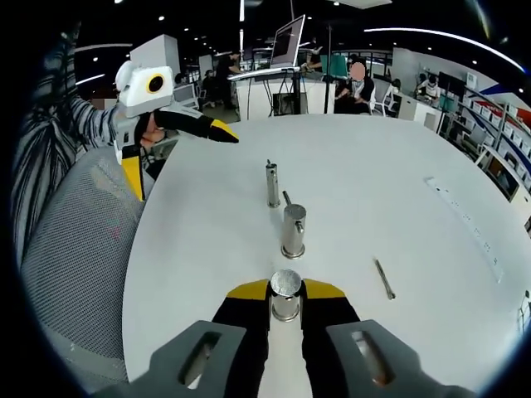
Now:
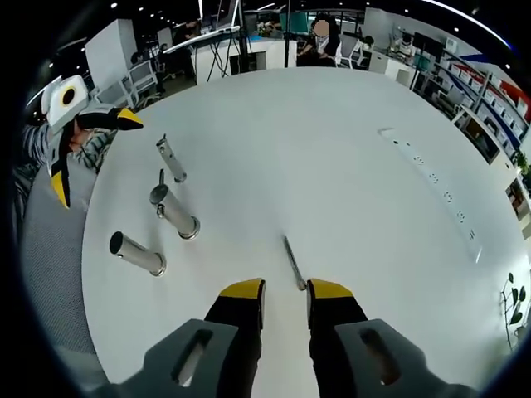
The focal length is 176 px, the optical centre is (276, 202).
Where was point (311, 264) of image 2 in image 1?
[394, 281]
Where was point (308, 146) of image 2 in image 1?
[379, 191]
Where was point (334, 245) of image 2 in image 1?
[407, 267]
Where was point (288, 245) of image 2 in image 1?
[379, 266]
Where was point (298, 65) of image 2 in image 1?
[336, 109]
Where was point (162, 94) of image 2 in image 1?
hidden
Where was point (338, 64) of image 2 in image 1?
[372, 109]
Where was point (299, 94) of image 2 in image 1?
[360, 143]
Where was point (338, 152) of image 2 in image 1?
[401, 197]
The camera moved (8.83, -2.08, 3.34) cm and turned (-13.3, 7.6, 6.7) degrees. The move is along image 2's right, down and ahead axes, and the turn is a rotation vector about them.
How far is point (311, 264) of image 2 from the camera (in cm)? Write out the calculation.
Same point in image 1: (394, 281)
Lens distortion: too large to triangulate
Depth ≈ 15.2 cm
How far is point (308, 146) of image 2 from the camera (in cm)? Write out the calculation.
Same point in image 1: (379, 191)
Lens distortion: too large to triangulate
Depth ≈ 24.0 cm
